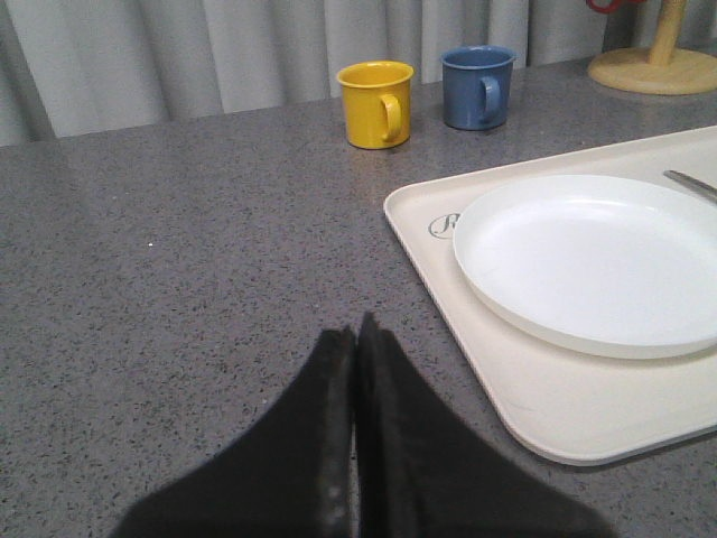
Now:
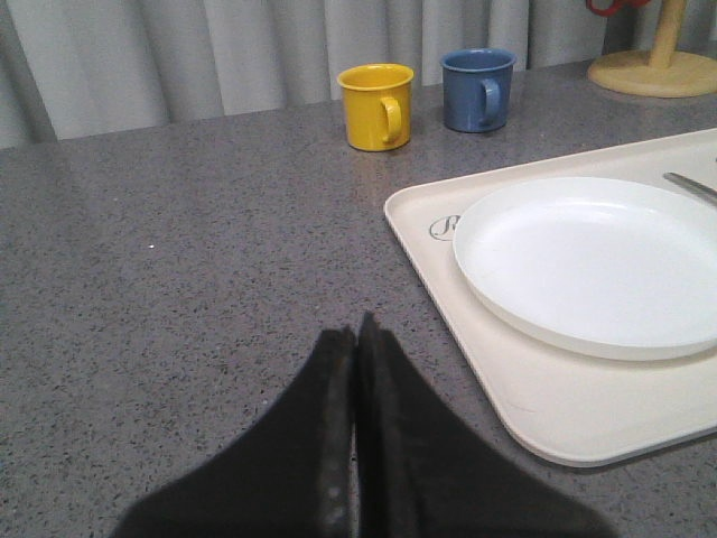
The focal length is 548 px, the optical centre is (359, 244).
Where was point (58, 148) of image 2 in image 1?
[57, 146]
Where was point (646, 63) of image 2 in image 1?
[646, 60]
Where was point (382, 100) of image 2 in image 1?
[382, 97]
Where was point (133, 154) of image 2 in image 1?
[132, 152]
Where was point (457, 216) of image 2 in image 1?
[457, 214]
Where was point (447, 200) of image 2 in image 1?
[447, 197]
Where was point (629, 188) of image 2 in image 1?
[629, 186]
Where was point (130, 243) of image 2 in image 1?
[129, 242]
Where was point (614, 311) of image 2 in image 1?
[614, 309]
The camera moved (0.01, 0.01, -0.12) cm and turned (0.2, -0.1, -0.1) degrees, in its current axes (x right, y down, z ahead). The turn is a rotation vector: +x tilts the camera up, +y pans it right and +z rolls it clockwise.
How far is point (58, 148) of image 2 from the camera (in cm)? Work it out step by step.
Same point in image 1: (57, 146)
Lens distortion: small
Corrected for the turn = (57, 146) rotated by (-0.2, 0.1, 0.1) degrees = (59, 148)
Disparity in x = 59 - 58 = 1 px, too small to triangulate
Depth ≈ 63.9 cm
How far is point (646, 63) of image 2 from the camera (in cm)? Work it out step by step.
Same point in image 1: (646, 60)
Lens distortion: small
Corrected for the turn = (646, 60) rotated by (-0.2, 0.1, 0.1) degrees = (647, 62)
Disparity in x = 647 - 646 = 1 px, too small to triangulate
Depth ≈ 70.9 cm
